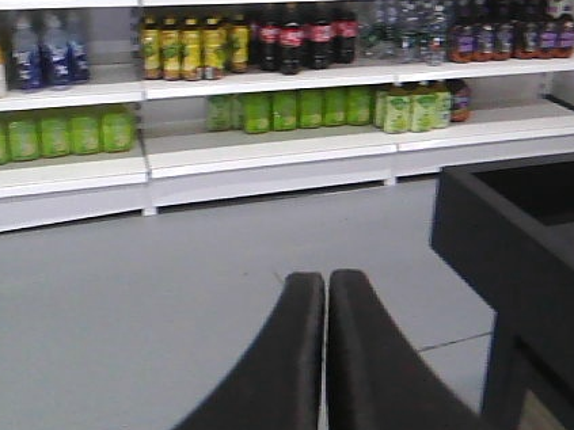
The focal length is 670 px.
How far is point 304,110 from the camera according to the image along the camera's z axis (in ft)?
8.20

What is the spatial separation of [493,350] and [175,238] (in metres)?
1.46

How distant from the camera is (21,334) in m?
1.71

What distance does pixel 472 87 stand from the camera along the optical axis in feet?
9.28

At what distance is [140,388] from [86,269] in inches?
21.67

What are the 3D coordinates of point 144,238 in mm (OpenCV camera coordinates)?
(-439, 69, 2118)

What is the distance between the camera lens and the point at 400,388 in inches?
3.20

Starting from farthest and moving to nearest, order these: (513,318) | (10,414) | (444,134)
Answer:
(444,134) → (10,414) → (513,318)

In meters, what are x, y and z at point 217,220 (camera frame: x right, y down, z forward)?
(-0.227, 0.017, 2.228)

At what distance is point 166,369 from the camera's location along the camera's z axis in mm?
1577

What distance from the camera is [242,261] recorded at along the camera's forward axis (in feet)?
6.55

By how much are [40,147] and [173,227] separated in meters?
0.52

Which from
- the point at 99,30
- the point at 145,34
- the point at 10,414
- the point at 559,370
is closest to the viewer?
the point at 559,370

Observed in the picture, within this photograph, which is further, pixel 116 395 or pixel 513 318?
pixel 116 395

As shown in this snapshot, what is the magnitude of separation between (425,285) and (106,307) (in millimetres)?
853

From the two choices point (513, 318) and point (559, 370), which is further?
point (513, 318)

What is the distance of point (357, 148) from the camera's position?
94.03 inches

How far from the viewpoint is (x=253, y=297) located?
1826 millimetres

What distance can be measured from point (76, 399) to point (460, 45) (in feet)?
5.78

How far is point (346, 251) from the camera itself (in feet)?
6.70

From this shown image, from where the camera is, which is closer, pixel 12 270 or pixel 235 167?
pixel 12 270

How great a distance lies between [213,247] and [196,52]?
2.130ft

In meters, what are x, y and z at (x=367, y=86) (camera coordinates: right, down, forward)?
(0.303, -0.489, 2.505)
